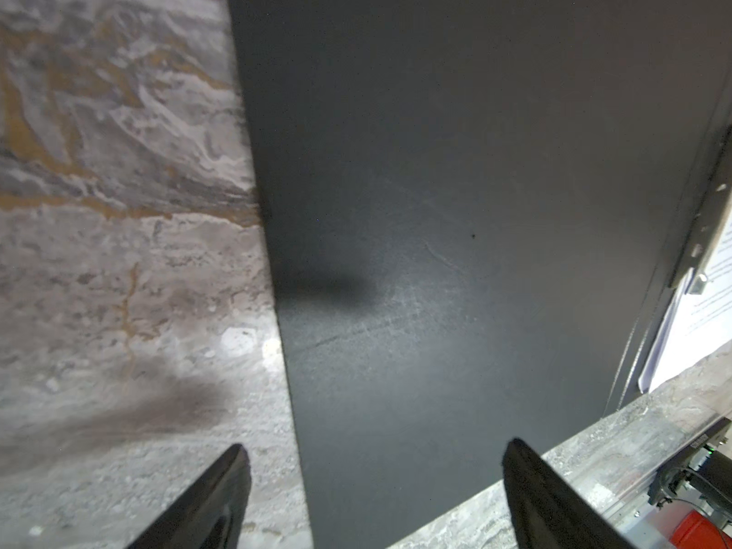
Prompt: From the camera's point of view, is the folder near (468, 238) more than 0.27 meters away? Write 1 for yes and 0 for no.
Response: 0

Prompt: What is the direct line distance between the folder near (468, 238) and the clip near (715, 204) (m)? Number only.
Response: 0.196

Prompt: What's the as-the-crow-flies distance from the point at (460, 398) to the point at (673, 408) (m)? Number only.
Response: 0.358

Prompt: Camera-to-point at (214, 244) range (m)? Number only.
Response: 0.085

